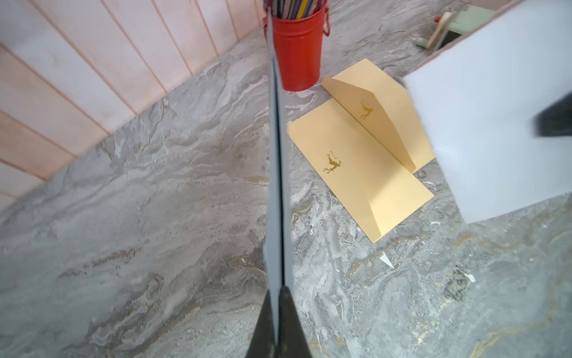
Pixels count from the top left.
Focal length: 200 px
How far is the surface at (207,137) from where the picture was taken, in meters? The camera is 0.352m from the surface at (207,137).
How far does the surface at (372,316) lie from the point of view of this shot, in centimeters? The camera is 22.7cm from the surface at (372,316).
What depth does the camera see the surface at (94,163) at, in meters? I'd estimate 0.356m.
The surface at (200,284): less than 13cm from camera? No.
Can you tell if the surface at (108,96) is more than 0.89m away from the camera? No.
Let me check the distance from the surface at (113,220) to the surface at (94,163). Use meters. 0.124m
